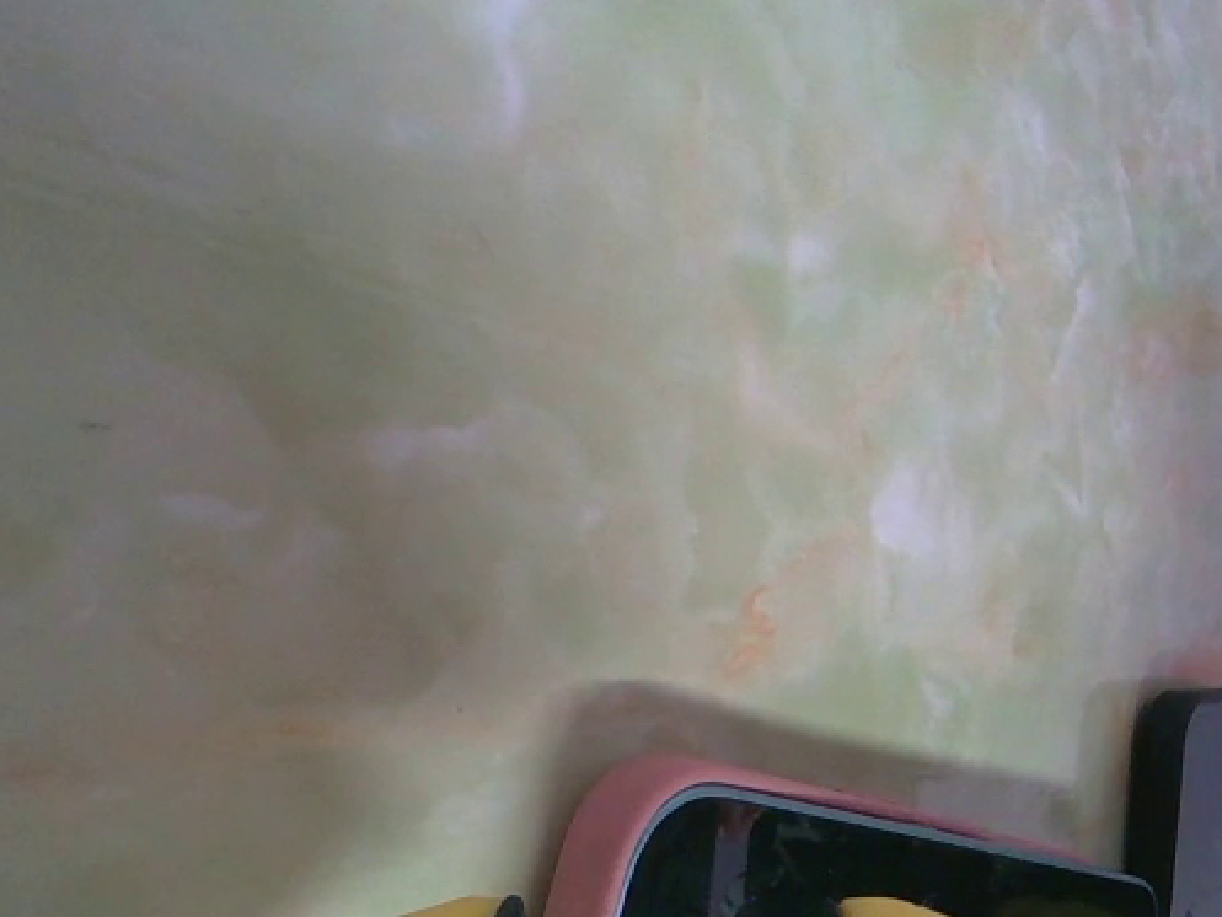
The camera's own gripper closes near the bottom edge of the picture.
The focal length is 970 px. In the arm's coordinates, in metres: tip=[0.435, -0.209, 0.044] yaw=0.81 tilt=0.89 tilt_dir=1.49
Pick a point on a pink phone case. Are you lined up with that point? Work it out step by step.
Pink phone case: pixel (583, 901)
Going straight down, the gripper lands at: (512, 829)
Error right in the image ≈ 0.004 m
Error up in the image ≈ -0.007 m
Image right, in the arm's axes = (cos(yaw), sin(yaw)) = (cos(0.81), sin(0.81)) = (0.689, 0.724)
Image up, in the arm's axes = (-sin(yaw), cos(yaw)) = (-0.724, 0.689)
Move = error right × image right + error up × image up = 0.004 × (0.689, 0.724) + (-0.007) × (-0.724, 0.689) = (0.008, -0.002) m
New position = tip + move = (0.435, -0.209) + (0.008, -0.002) = (0.443, -0.211) m
Length of the move = √(0.008² + (-0.002)²) = 0.008 m
Lined up (within 0.02 m)? 0.008 < 0.02, so yes
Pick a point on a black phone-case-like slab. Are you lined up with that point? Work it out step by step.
Black phone-case-like slab: pixel (1206, 829)
Going straight down, the gripper lands at: (512, 829)
Error right in the image ≈ 0.206 m
Error up in the image ≈ -0.033 m
Image right, in the arm's axes = (cos(yaw), sin(yaw)) = (cos(0.81), sin(0.81)) = (0.689, 0.724)
Image up, in the arm's axes = (-sin(yaw), cos(yaw)) = (-0.724, 0.689)
Move = error right × image right + error up × image up = 0.206 × (0.689, 0.724) + (-0.033) × (-0.724, 0.689) = (0.166, 0.126) m
New position = tip + move = (0.435, -0.209) + (0.166, 0.126) = (0.601, -0.083) m
Length of the move = √(0.166² + 0.126²) = 0.208 m
Lined up (within 0.02 m)? 0.208 ≥ 0.02, so no
